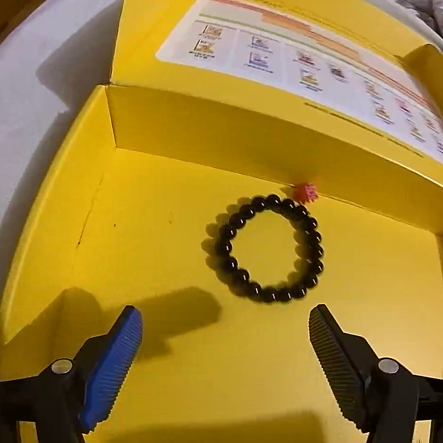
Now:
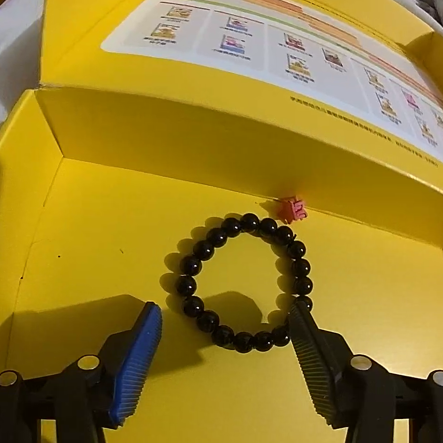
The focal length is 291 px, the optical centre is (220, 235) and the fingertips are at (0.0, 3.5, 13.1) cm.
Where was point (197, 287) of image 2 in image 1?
[232, 249]
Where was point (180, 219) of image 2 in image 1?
[216, 198]
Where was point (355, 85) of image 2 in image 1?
[355, 93]
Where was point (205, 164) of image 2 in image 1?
[235, 155]
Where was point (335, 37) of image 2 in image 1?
[339, 53]
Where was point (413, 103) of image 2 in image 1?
[405, 108]
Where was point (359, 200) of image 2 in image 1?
[360, 187]
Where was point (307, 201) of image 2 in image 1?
[317, 187]
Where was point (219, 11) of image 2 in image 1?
[244, 30]
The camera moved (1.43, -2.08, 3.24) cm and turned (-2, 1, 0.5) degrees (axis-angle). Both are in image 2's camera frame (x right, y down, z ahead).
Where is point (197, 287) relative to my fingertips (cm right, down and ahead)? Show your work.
Same point in image 1: (232, 249)
Lens distortion: small
With the camera's turn undone = (232, 249) rotated by (2, -1, -0.5) degrees = (227, 239)
Shift in y = 239 - 287 = -48 px
Pixels from centre = 239 - 235 = 4 px
Depth = (focal length * move down - pixels from centre * move ahead) / shift = (291 * (-2.08) - 4 * 3.24) / (-48) = (-605.28 - 12.96) / (-48) = -618.24 / (-48) = 12.9 cm
Right of the camera = (x - centre x) * depth / focal length = (197 - 220) * 12.9 / 291 = -1.0 cm
Down from the camera = (y - centre y) * depth / focal length = (287 - 235) * 12.9 / 291 = 2.3 cm
Offset = (right, down, depth) - fingertips = (-1.0, 2.3, 12.9) - (0.0, 3.5, 13.1) = (-1.0, -1.2, -0.2) cm
Would closing now pinch that exact spot? maybe
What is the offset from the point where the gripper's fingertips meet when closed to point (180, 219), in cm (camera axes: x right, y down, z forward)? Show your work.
Same point in image 1: (216, 198)
Lens distortion: small
With the camera's turn undone = (216, 198) rotated by (2, -1, -0.5) degrees = (211, 188)
Shift in x = 211 - 180 = 31 px
Pixels from centre = 211 - 220 = -9 px
Depth = (focal length * move right - pixels from centre * move ahead) / shift = (291 * 1.43 - (-9) * 3.24) / 31 = (416.13 - (-29.16)) / 31 = 445.29 / 31 = 14.4 cm
Right of the camera = (x - centre x) * depth / focal length = (180 - 220) * 14.4 / 291 = -2.0 cm
Down from the camera = (y - centre y) * depth / focal length = (219 - 235) * 14.4 / 291 = -0.8 cm
Offset = (right, down, depth) - fingertips = (-2.0, -0.8, 14.4) - (0.0, 3.5, 13.1) = (-2.0, -4.3, 1.3) cm
Would closing now pinch that exact spot? no
